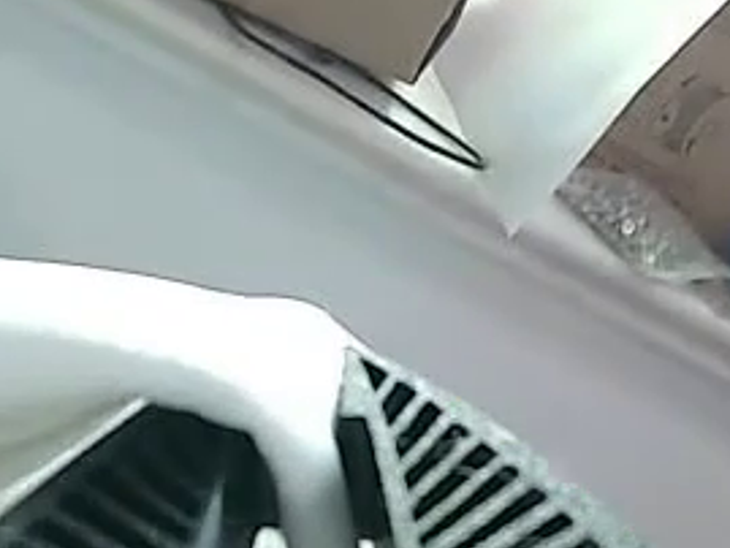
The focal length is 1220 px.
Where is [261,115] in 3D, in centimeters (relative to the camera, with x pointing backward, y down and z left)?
(-49.3, -6.4, 4.2)

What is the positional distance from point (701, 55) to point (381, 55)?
0.149 m

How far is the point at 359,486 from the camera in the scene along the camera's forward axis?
12.1 centimetres

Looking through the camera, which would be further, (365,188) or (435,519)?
(365,188)

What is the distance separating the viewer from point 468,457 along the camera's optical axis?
0.368ft

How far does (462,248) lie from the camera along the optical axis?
20.92 inches

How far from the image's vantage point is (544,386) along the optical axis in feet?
1.850

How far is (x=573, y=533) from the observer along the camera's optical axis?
10.0 cm

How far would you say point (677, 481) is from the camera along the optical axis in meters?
0.578

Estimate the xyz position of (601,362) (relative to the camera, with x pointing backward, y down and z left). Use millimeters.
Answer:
(-552, 40, -106)

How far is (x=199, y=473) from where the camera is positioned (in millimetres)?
112

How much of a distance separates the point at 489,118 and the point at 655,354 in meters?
0.129

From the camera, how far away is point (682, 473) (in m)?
0.575

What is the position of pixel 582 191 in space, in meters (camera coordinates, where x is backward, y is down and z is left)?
(-0.539, -0.037, -0.096)

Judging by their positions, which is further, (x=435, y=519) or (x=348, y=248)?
(x=348, y=248)

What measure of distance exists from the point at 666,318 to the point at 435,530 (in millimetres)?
446

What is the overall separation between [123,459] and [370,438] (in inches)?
0.90

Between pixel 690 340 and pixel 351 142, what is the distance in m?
0.174

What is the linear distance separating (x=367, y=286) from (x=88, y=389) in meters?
0.424

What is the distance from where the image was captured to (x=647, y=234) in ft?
1.765
